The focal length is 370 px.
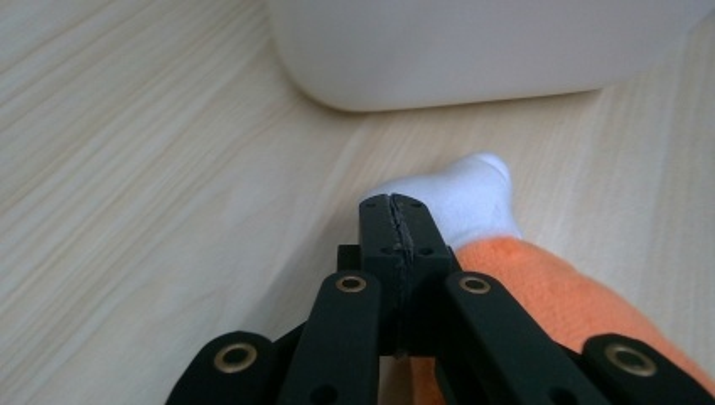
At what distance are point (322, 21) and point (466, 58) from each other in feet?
0.170

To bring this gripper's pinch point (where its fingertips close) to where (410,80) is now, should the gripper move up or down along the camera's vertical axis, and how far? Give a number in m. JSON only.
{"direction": "up", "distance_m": 0.053}

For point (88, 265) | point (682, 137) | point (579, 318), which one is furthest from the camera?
point (682, 137)

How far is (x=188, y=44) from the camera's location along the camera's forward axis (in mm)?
168

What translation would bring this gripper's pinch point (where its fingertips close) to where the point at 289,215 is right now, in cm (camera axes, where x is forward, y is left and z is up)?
(2.4, 3.5, 0.3)

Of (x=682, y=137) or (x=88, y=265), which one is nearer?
(x=88, y=265)

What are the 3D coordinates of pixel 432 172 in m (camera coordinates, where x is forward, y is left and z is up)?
(0.150, -0.031, 0.012)

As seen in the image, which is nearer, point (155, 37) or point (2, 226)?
point (2, 226)

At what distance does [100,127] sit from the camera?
0.481 feet

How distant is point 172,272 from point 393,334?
8.5cm

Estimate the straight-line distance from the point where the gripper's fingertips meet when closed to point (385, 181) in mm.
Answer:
36

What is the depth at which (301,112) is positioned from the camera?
0.157 meters

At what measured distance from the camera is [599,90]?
17.6 cm

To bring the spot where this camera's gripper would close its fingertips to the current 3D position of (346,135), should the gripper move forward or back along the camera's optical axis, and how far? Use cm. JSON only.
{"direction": "forward", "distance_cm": 4.1}

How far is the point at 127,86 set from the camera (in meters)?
0.156

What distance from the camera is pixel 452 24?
114mm

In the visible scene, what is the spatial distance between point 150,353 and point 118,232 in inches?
1.76

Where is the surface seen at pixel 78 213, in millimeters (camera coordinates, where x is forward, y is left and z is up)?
(131, 101, -4)

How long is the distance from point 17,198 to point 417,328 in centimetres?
14.9

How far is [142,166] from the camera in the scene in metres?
0.141

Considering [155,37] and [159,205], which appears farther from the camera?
[155,37]

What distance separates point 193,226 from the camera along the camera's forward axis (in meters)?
0.133

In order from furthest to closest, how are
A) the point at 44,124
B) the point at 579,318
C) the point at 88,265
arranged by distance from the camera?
1. the point at 44,124
2. the point at 88,265
3. the point at 579,318

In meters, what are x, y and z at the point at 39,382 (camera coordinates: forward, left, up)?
(0.109, 0.095, -0.054)

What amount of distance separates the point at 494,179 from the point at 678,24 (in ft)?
0.302

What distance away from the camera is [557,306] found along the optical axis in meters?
0.085

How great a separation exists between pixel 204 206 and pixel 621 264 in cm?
16.0
